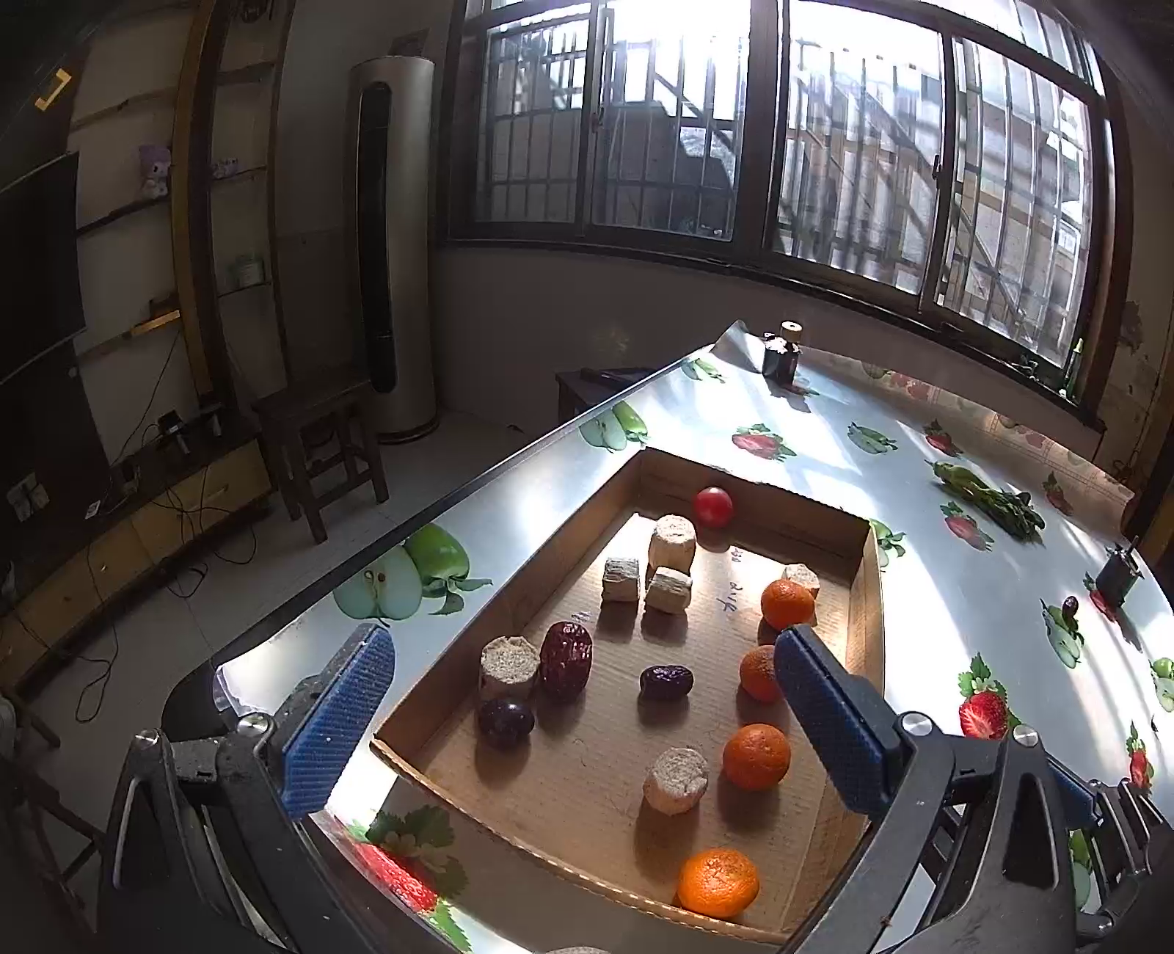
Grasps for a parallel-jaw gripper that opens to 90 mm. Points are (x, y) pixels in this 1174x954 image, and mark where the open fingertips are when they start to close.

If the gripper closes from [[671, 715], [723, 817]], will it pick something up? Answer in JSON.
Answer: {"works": false, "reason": "slips"}

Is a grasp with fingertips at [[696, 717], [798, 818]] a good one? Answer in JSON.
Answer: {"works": true}

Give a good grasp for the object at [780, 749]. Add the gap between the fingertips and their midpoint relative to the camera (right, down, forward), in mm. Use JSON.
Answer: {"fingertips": [[710, 730], [788, 800]], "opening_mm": 56, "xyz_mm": [80, 132, 180]}

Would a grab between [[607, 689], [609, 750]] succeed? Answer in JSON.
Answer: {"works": false, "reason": "misses"}

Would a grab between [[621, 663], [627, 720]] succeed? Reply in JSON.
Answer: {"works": false, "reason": "slips"}

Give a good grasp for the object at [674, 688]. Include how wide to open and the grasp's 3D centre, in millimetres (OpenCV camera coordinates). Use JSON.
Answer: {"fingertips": [[659, 662], [668, 718]], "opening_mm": 36, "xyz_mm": [42, 103, 221]}

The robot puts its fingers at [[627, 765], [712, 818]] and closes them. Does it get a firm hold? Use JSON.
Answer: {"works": true}

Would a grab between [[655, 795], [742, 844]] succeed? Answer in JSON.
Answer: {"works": false, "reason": "finger_hits_object"}

